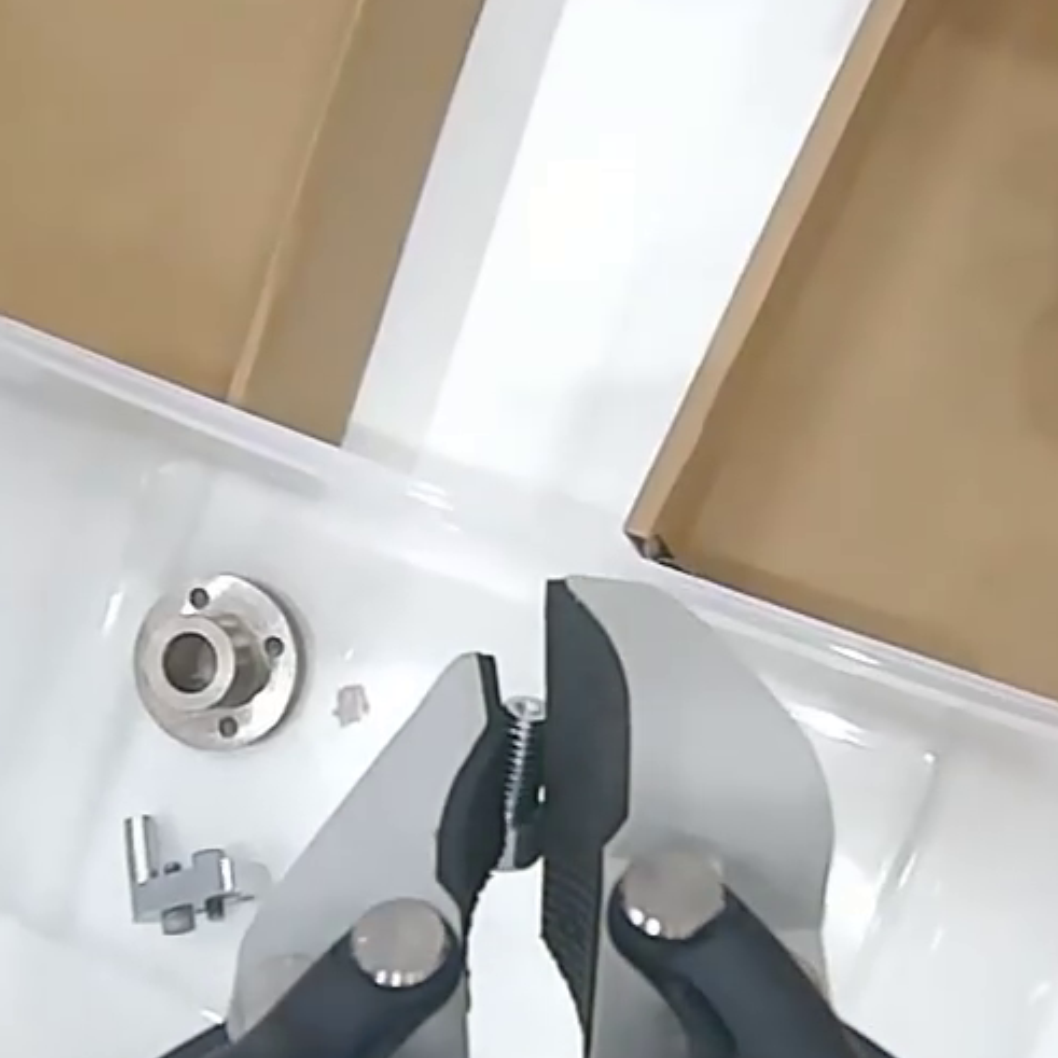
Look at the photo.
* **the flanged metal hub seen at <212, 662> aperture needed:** 5.0 centimetres.
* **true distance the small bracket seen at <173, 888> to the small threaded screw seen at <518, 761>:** 24.6 centimetres.
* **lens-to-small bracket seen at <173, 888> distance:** 32.5 centimetres.
